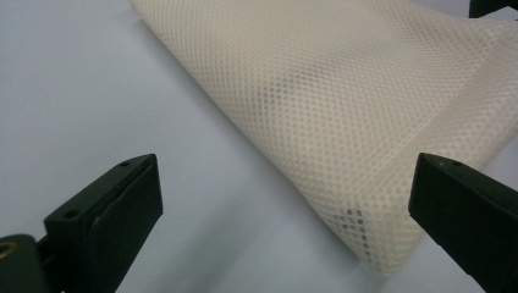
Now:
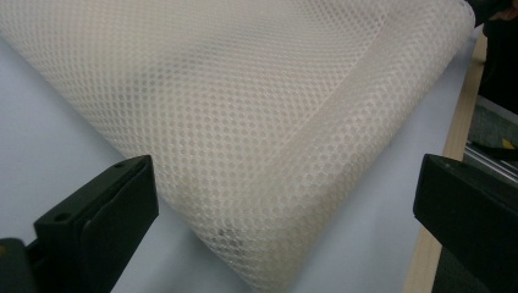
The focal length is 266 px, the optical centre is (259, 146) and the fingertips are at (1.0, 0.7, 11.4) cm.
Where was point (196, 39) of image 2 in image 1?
[317, 53]
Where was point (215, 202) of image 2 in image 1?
[346, 186]
